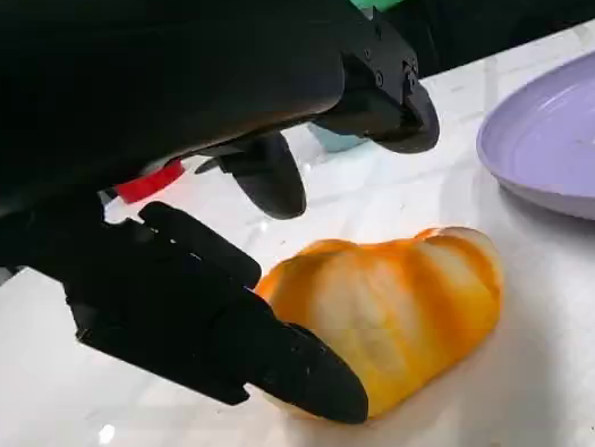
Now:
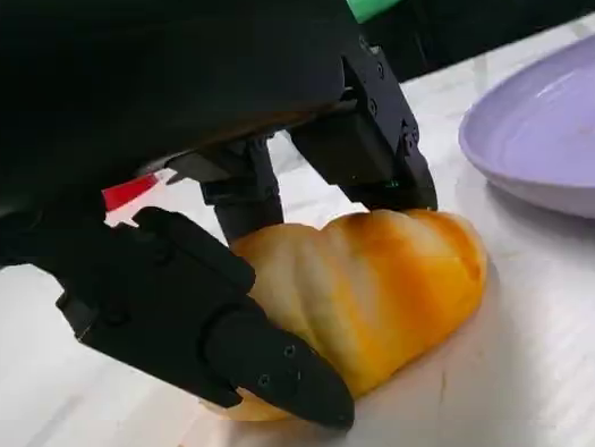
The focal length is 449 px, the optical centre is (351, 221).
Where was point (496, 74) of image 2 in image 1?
[505, 78]
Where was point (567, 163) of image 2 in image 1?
[568, 171]
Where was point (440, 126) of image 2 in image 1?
[455, 129]
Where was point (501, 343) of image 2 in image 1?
[514, 317]
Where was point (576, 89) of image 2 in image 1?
[577, 101]
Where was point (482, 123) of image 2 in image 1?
[495, 133]
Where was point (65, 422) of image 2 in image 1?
[148, 385]
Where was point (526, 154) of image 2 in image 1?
[533, 162]
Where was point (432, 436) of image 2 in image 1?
[463, 385]
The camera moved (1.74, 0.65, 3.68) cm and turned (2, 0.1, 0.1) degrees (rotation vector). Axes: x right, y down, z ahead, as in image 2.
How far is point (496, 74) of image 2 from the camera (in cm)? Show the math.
In image 1: (505, 78)
Lens distortion: small
Without the rotation = (505, 78) rotated by (-2, -0.1, -0.1) degrees = (502, 95)
Disparity in y = 95 − 74 = 21 px
Pixels from centre = 95 − 221 = -126 px
Depth = (focal length × move down − pixels from centre × move ahead) ÷ disparity = (449 × 0.65 − (-126) × 3.68) ÷ 21 = (291.85 − (-463.68)) ÷ 21 = 755.53 ÷ 21 = 36.0 cm
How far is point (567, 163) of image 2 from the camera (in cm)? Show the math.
In image 1: (568, 171)
Lens distortion: small
Without the rotation = (568, 171) rotated by (-2, -0.1, -0.1) degrees = (566, 186)
Disparity in y = 186 − 163 = 23 px
Pixels from centre = 186 − 221 = -35 px
Depth = (focal length × move down − pixels from centre × move ahead) ÷ disparity = (449 × 0.65 − (-35) × 3.68) ÷ 23 = (291.85 − (-128.8)) ÷ 23 = 420.65 ÷ 23 = 18.3 cm
